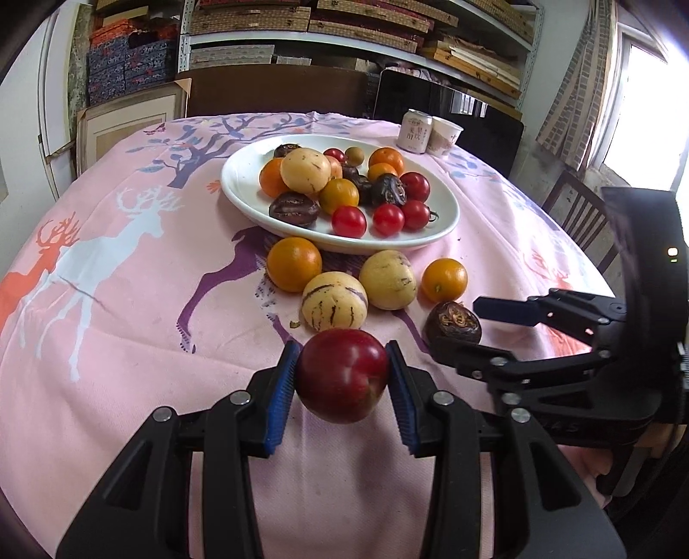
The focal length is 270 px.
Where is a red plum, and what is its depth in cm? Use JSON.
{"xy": [342, 376], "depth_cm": 9.2}
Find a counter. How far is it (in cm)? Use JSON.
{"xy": [129, 343], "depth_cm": 12.6}
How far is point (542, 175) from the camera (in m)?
1.178
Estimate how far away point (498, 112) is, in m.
1.068
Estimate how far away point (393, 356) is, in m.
0.105
